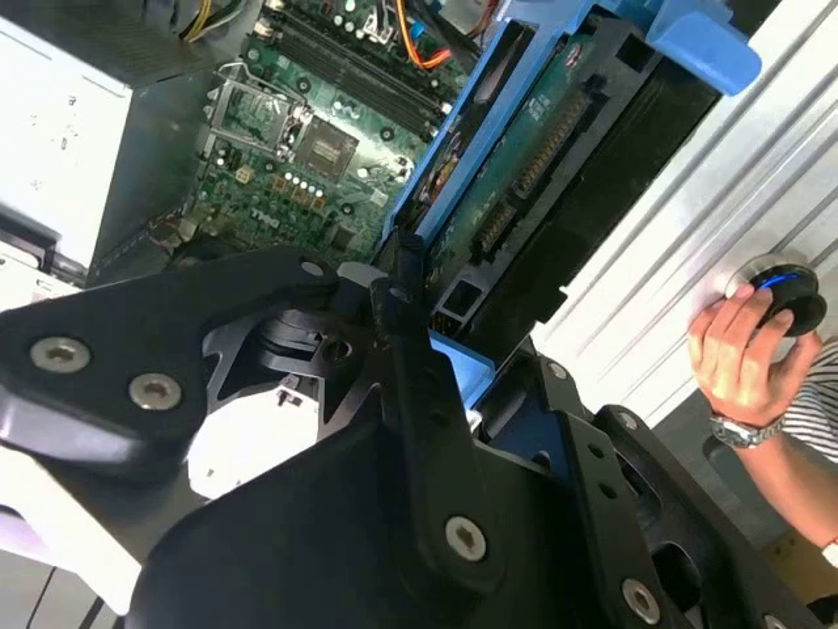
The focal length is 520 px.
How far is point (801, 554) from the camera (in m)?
1.883
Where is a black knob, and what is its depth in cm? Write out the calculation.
Pixel: (786, 292)
Opposite edges: (781, 265), (798, 335)
Size in pixels = √((798 − 781)² + (335 − 265)²) = 72 px
Real size ≈ 6.3 cm
Distance from the camera = focal length × real size ÷ size in pixels = 520 × 6.3 ÷ 72 = 45.5 cm
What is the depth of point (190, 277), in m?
0.092
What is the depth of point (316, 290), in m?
0.112
